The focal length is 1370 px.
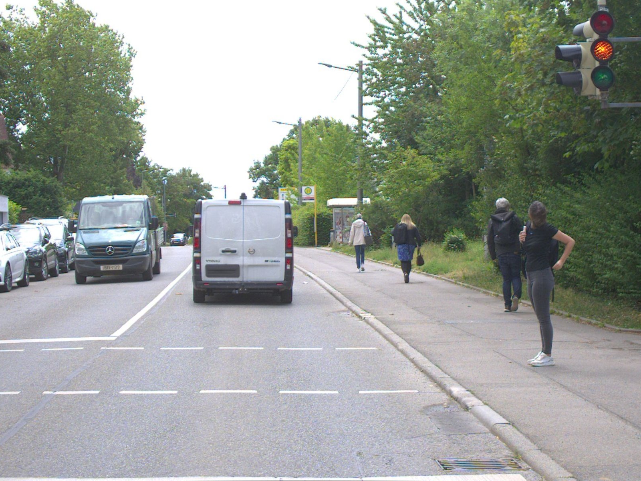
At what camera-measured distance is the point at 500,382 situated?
12.6 m

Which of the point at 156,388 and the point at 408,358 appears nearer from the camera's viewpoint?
the point at 156,388

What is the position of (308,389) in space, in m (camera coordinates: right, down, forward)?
(-0.11, 1.36, 12.62)

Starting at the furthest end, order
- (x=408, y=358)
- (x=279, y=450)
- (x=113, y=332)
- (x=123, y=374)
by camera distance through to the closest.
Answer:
(x=113, y=332) > (x=408, y=358) > (x=123, y=374) > (x=279, y=450)

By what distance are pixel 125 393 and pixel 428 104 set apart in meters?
46.4

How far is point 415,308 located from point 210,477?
15088 millimetres

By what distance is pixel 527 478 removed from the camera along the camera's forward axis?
815cm

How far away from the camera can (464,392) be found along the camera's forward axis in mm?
11927

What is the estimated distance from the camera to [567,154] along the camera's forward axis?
26.1 m

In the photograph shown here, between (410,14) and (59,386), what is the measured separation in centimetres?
5253

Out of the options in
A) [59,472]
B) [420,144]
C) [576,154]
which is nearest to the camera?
[59,472]

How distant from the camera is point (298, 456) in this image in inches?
353

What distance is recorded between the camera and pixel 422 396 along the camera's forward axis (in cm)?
1209

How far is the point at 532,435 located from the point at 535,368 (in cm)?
448

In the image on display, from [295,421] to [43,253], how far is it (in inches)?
1150

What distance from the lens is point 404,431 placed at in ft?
33.0

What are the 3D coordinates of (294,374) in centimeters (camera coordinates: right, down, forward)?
(-26, 134, 1378)

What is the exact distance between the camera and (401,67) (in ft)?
212

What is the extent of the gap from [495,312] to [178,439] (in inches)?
507

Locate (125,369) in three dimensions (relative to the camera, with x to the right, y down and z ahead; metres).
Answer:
(-2.02, 1.33, 14.16)

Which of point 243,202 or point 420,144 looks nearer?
point 243,202

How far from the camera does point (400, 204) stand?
53.3m

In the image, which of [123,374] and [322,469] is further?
[123,374]
